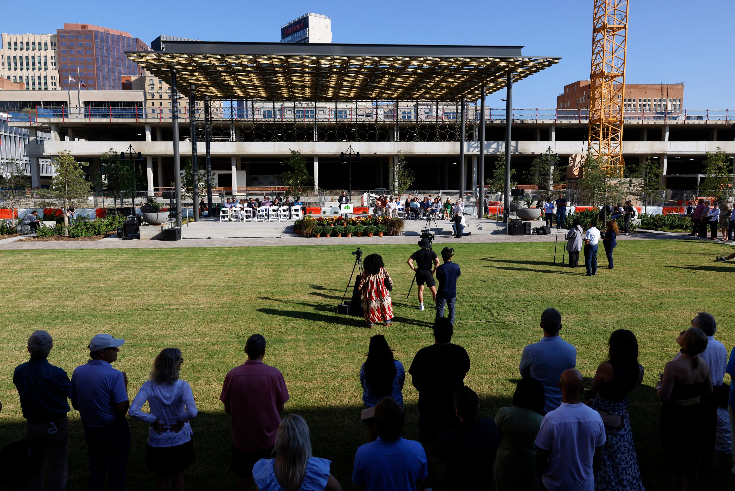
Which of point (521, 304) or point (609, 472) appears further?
point (521, 304)

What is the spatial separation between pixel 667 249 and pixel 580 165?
39148 millimetres

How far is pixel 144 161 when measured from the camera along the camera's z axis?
62.4 meters

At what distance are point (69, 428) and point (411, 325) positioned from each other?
606cm

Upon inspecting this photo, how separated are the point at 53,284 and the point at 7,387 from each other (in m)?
7.94

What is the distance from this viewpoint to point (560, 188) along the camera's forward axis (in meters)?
53.2

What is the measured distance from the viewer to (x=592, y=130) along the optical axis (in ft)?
207

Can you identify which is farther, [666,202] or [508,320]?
[666,202]

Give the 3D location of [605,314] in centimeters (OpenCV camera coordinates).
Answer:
(503, 145, 1102)

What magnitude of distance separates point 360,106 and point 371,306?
52.2 meters

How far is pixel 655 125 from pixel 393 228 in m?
50.6

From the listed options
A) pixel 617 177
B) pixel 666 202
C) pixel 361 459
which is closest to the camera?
pixel 361 459

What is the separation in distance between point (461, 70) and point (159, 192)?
38616 millimetres

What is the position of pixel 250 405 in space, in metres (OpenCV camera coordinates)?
(-0.99, 1.35, 4.43)

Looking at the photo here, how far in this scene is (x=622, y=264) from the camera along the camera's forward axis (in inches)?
674

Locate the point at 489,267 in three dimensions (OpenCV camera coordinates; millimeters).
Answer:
(3966, 698, 16953)

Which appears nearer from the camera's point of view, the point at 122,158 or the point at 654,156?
the point at 122,158

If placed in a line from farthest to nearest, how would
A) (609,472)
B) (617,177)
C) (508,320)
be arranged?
1. (617,177)
2. (508,320)
3. (609,472)

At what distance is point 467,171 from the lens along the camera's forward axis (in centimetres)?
6388

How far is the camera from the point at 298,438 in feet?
10.1

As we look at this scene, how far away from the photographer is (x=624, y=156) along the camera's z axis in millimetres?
64062

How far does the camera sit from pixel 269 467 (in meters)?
3.21

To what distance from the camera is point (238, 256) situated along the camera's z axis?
19656mm
